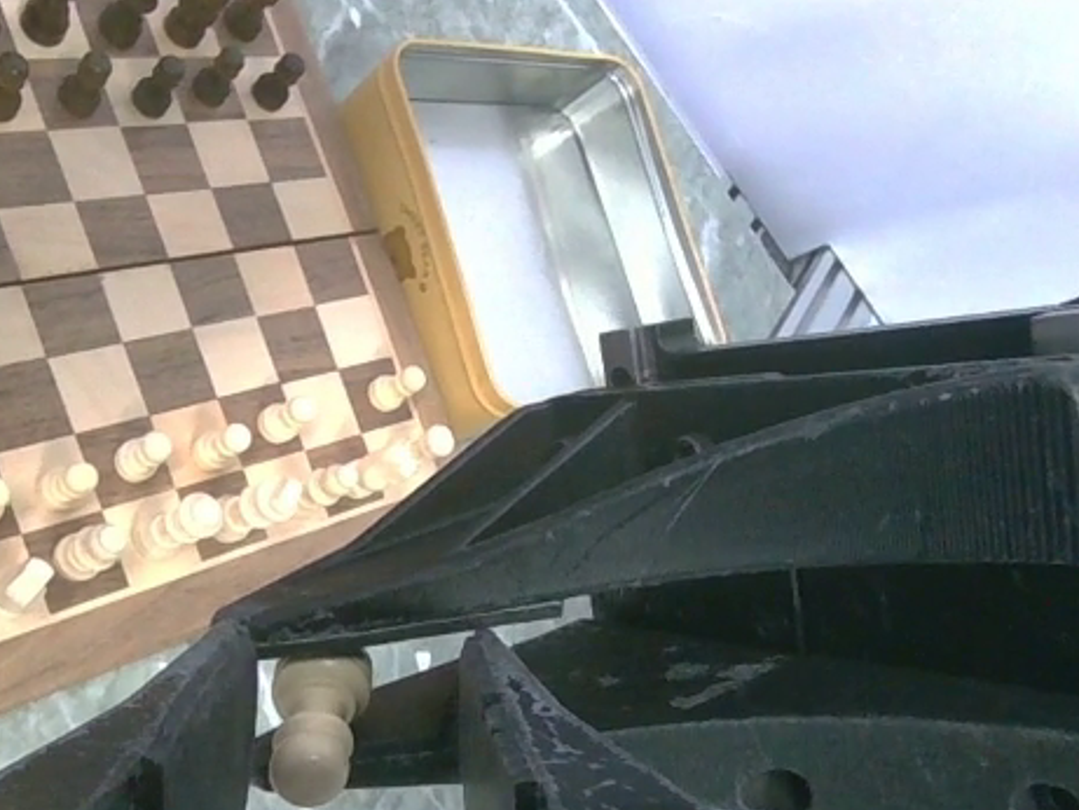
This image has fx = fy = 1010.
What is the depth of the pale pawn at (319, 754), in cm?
14.3
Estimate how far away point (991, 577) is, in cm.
13.1
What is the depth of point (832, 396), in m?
0.144
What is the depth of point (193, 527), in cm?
34.7
